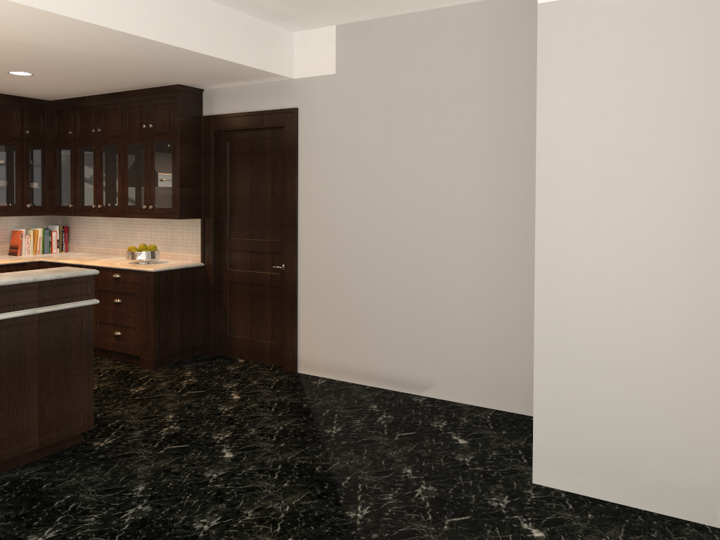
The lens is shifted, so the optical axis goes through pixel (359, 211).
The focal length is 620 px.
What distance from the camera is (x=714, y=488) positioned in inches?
115

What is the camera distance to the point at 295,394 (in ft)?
16.0

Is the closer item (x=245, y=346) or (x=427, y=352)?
(x=427, y=352)

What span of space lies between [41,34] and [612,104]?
3.48 meters

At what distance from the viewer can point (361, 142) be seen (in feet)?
16.8

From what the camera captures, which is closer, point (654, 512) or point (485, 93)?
point (654, 512)

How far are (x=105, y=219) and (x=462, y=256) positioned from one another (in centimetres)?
416

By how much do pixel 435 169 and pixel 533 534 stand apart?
8.64 feet

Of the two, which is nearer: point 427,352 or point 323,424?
point 323,424

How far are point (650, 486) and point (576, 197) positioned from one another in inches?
58.1

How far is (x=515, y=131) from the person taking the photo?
4.44 meters

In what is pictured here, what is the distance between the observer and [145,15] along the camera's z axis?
4.08m

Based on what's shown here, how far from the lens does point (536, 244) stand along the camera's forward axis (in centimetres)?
334

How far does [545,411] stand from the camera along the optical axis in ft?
10.9

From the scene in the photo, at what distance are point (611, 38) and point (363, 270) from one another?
2.71 metres

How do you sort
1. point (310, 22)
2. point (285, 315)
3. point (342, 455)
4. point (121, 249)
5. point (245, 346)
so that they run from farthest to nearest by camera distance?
point (121, 249) > point (245, 346) > point (285, 315) > point (310, 22) > point (342, 455)

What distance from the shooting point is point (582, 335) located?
3229mm

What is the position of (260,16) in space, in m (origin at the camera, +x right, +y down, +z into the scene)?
(-0.80, -1.56, 4.98)

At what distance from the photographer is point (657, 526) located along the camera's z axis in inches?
116

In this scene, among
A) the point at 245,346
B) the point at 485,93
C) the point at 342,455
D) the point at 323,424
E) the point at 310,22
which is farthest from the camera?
the point at 245,346

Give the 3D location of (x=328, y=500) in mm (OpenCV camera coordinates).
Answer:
(-164, 1478, 3175)

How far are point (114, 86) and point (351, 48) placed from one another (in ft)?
7.74

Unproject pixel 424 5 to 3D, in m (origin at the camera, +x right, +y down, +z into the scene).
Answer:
(0.49, -1.55, 4.69)
